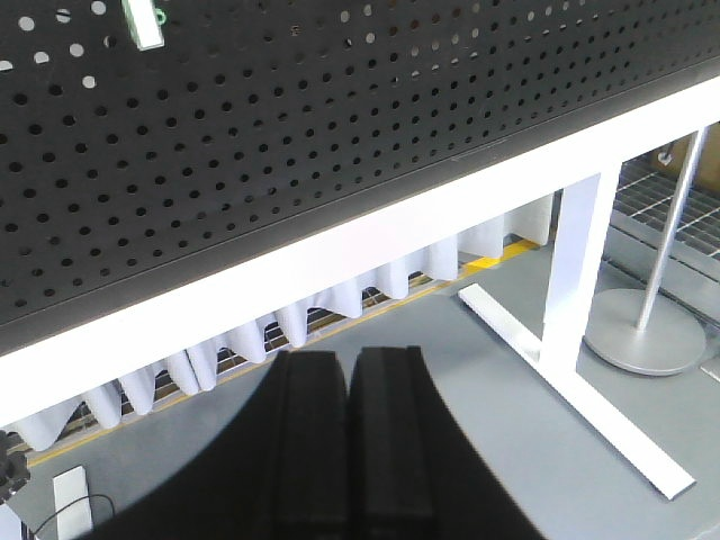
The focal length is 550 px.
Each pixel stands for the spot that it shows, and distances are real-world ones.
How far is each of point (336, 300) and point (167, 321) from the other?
1.081 metres

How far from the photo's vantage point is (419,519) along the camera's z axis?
0.222 ft

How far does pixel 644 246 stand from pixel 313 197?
1299mm

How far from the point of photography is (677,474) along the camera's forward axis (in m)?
1.049

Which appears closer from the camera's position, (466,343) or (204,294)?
(204,294)

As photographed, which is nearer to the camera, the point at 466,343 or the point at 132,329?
the point at 132,329

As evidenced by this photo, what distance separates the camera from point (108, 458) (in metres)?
1.231

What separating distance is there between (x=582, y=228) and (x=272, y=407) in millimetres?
1009

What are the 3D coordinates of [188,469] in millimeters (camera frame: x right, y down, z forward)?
(-21, 30, 75)

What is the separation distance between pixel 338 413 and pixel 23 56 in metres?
0.253

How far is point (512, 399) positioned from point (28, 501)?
3.467ft

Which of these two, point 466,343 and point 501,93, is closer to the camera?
point 501,93

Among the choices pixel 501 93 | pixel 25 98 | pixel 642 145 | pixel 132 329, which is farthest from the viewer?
pixel 642 145

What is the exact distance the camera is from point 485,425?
3.971ft

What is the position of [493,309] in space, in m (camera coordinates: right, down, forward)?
(0.379, 0.165, 1.433)

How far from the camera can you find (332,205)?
39.0 cm

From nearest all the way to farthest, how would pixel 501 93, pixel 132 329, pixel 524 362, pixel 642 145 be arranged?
pixel 132 329, pixel 501 93, pixel 642 145, pixel 524 362

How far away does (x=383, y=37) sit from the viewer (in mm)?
338

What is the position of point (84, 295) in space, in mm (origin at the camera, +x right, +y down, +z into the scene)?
(-158, 30, 337)

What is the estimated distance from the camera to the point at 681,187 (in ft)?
3.499

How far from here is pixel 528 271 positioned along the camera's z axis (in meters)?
1.583

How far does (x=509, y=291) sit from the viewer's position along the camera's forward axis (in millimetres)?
1533

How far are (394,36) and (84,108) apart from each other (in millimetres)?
182
